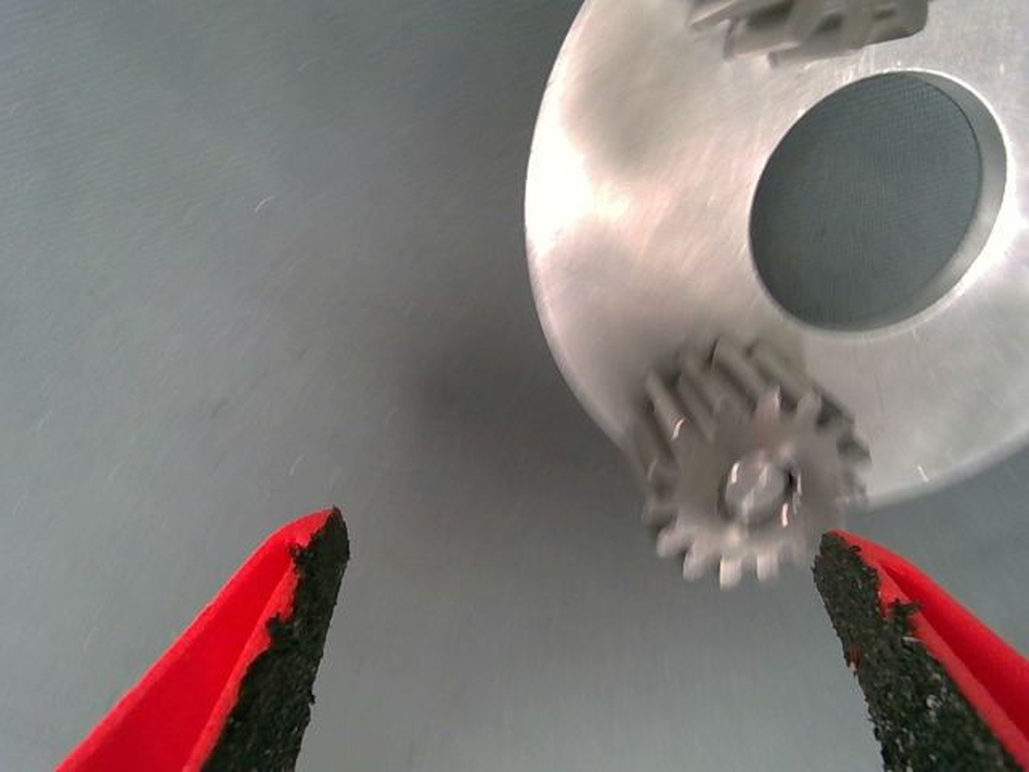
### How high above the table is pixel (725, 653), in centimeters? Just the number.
0.0

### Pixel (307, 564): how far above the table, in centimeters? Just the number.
6.2

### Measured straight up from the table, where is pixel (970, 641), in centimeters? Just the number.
7.6

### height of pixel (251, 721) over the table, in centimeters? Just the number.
8.1

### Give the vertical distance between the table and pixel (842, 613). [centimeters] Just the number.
6.0

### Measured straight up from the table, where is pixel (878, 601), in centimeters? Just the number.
6.7

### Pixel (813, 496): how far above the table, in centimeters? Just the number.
3.0

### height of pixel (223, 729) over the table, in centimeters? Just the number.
8.4

